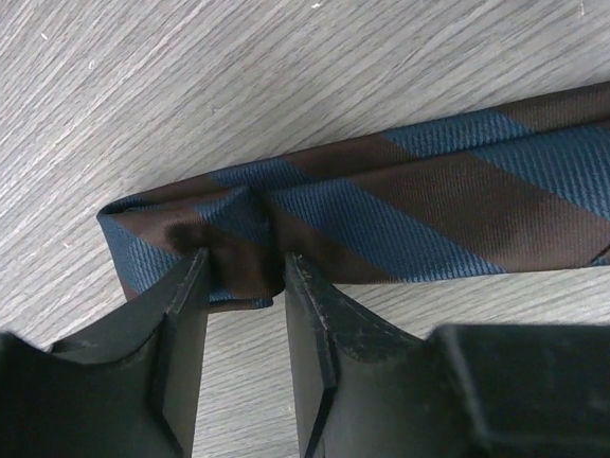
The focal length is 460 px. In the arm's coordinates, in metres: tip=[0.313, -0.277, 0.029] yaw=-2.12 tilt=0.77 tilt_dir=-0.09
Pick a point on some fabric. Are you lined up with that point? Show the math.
Fabric: at (544, 182)
Going straight down, the gripper lands at: (243, 261)
Gap right in the image ≈ 0.082 m
Gap up in the image ≈ 0.030 m
Image right, in the arm's axes = (cos(yaw), sin(yaw)) = (cos(-2.12), sin(-2.12)) = (-0.522, -0.853)
Image up, in the arm's axes = (-sin(yaw), cos(yaw)) = (0.853, -0.522)
Move = gap right × image right + gap up × image up = 0.082 × (-0.522, -0.853) + 0.030 × (0.853, -0.522) = (-0.017, -0.086) m
Target = tip + move = (0.313, -0.277) + (-0.017, -0.086) = (0.296, -0.363) m
Distance to move = √((-0.017)² + (-0.086)²) = 0.088 m
Lined up (within 0.02 m)? 0.088 ≥ 0.02, so no
